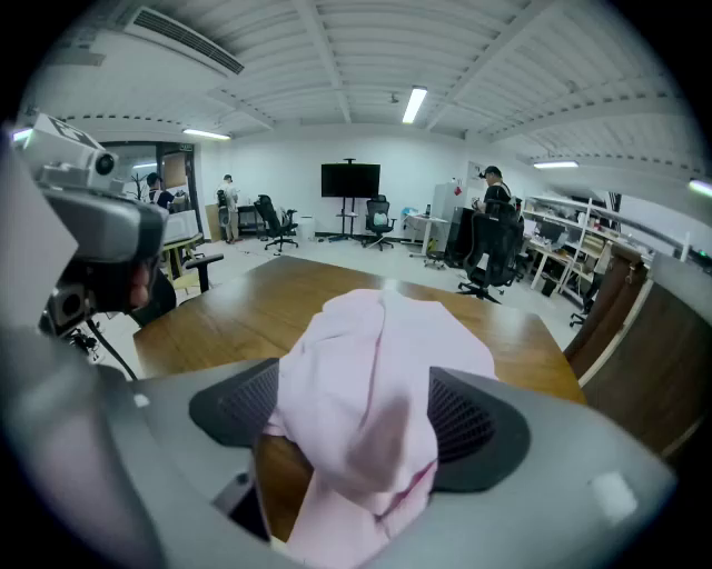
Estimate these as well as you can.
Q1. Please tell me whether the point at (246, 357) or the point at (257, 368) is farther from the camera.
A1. The point at (246, 357)

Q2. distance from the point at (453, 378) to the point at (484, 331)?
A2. 44.7 centimetres

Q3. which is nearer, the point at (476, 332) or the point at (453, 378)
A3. The point at (453, 378)

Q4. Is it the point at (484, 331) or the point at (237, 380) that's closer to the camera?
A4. The point at (237, 380)

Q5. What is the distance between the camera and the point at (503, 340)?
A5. 34.7 centimetres

